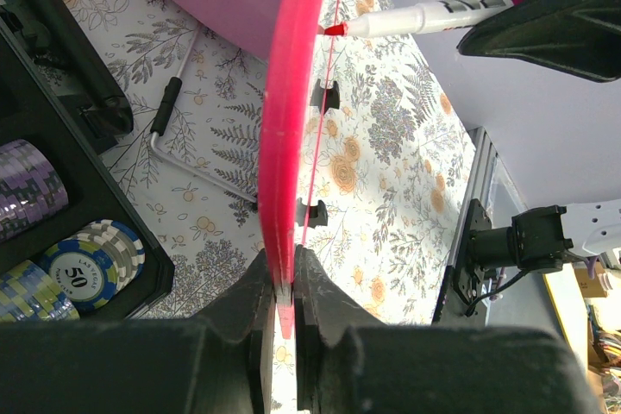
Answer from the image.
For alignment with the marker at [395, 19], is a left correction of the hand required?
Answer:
no
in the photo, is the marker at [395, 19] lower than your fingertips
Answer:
no
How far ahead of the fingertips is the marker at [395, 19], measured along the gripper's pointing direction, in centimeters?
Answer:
about 5.1 cm
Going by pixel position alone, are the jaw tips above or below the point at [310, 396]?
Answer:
above
